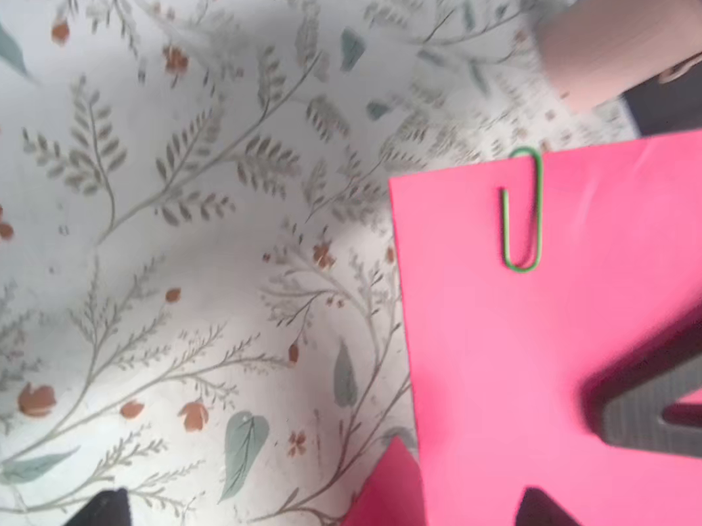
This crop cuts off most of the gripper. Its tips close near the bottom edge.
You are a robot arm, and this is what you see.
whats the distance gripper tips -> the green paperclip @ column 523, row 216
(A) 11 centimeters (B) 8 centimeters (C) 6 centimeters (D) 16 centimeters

B

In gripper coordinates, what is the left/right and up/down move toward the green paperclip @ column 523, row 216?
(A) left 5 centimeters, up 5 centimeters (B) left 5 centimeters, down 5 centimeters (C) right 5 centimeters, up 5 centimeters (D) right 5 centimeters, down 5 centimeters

C

